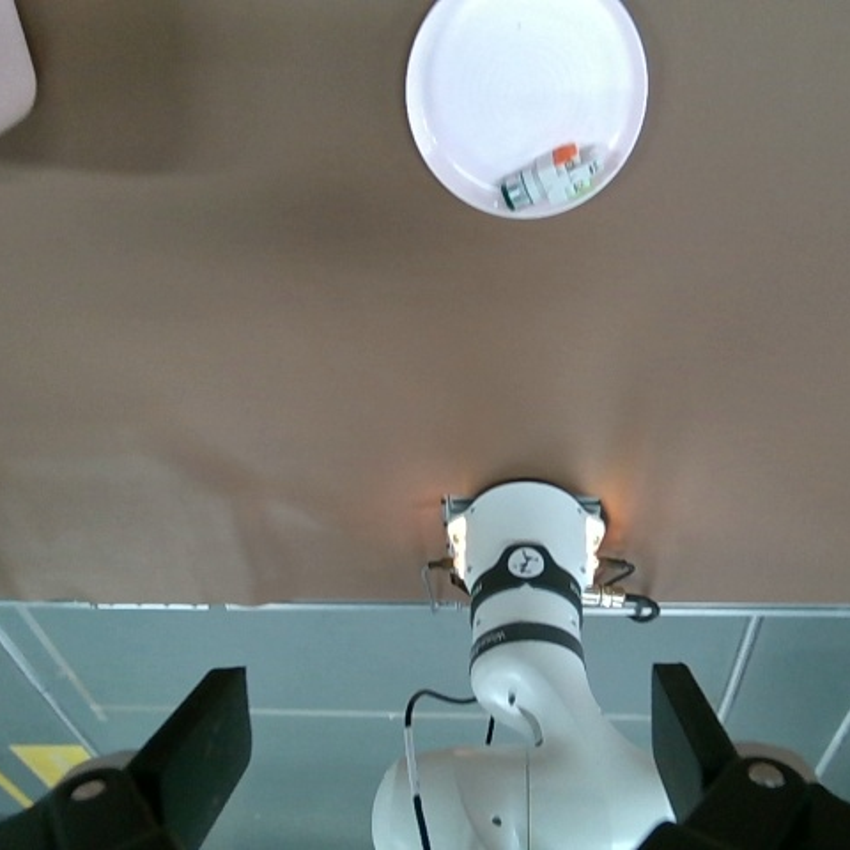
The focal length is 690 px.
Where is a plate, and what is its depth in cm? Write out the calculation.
Location: (494, 71)
Endpoints: (406, 109), (645, 109)
Apparent span = 645 - 406 = 239 px
Actual span ≈ 18.7 cm
Depth = focal length * actual span / apparent span = 690 * 18.7 / 239 = 54.0 cm
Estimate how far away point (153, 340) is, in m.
0.686
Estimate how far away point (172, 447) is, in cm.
77.4
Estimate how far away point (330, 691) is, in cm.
247.8
